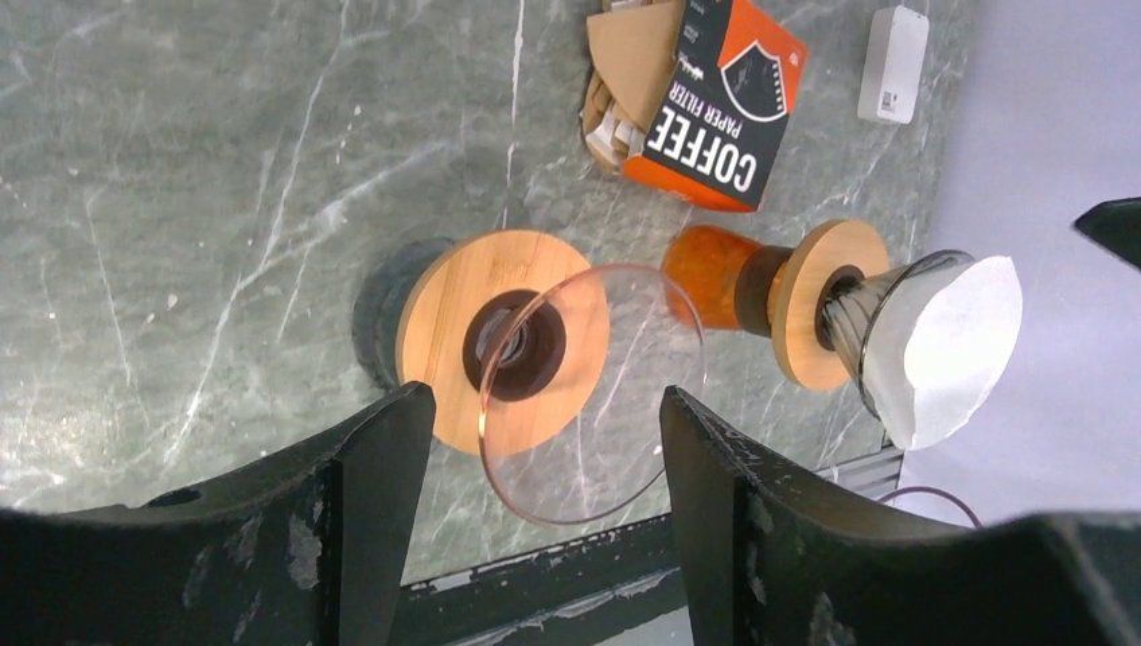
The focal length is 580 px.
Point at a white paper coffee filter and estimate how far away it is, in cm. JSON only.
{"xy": [949, 323], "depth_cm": 31.1}
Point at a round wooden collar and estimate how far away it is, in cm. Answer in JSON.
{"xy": [841, 245], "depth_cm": 38.3}
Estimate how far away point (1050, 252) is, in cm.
67.4
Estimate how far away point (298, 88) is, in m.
0.31
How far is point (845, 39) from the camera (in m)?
0.56
